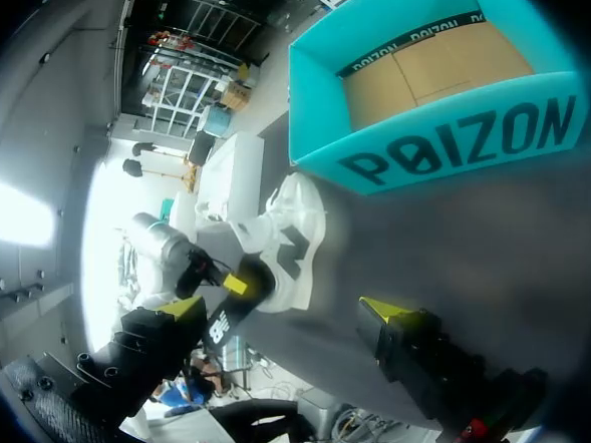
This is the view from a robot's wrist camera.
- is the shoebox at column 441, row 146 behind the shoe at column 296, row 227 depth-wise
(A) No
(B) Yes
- A
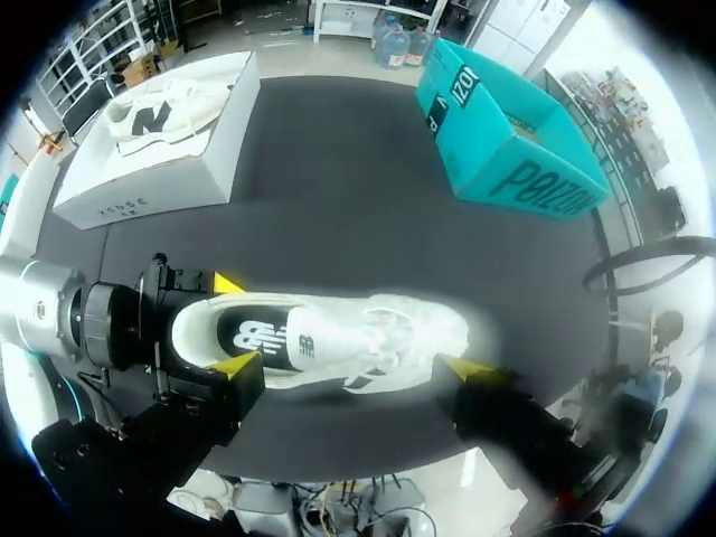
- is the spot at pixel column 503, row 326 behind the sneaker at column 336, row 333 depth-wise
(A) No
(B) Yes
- B
